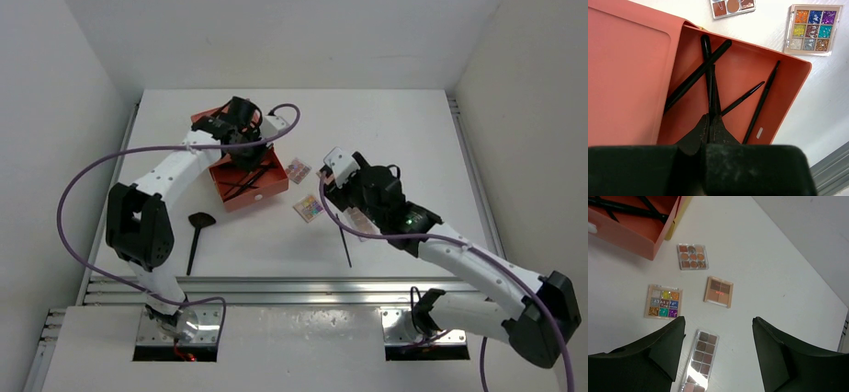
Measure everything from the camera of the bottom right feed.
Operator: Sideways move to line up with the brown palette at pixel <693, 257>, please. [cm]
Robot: Left: 6.5 cm
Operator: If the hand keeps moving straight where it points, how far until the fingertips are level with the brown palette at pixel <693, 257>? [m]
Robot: Approx. 0.253 m
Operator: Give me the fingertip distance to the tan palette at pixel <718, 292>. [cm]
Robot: Approx. 25.4 cm
